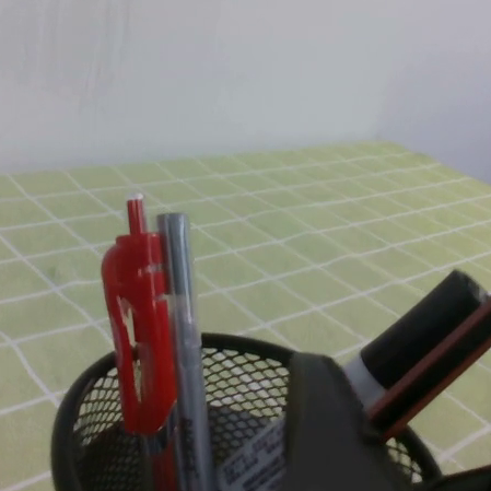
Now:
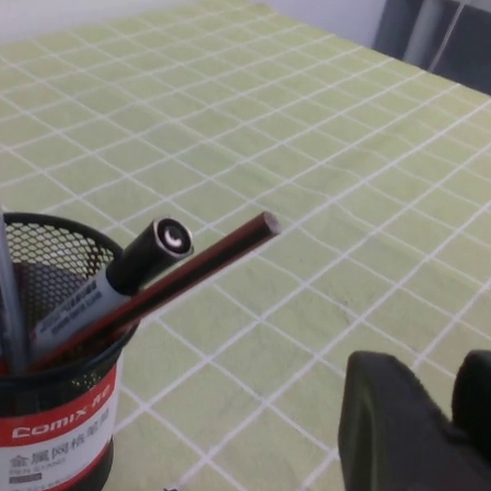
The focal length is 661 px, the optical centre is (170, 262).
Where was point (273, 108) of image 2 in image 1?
[464, 257]
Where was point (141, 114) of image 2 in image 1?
[319, 244]
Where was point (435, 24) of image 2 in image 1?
out of view
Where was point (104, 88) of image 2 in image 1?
[275, 213]
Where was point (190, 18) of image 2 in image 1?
[351, 157]
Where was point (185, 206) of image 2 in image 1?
hidden
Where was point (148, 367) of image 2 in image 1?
out of view
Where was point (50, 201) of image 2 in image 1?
[235, 326]
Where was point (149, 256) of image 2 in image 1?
moved
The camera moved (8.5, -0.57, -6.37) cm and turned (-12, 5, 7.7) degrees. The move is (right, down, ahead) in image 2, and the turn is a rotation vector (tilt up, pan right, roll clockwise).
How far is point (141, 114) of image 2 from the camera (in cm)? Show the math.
In image 1: (319, 244)
Lens distortion: small
Without the rotation = (319, 244) rotated by (12, -5, -7.7) degrees = (250, 88)
Parallax in x = 250 − 141 = 109 px
Pixels from centre = 250 − 170 = 80 px
Depth = (focal length × move right − pixels from centre × move ahead) / parallax = (661 × 8.5 − 80 × (-6.37)) / 109 = (5618.5 − (-509.6)) / 109 = 6128.1 / 109 = 56.2 cm
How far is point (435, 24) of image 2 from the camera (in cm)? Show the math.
In image 1: out of view, so can't triangulate
Depth ≈ 119.7 cm
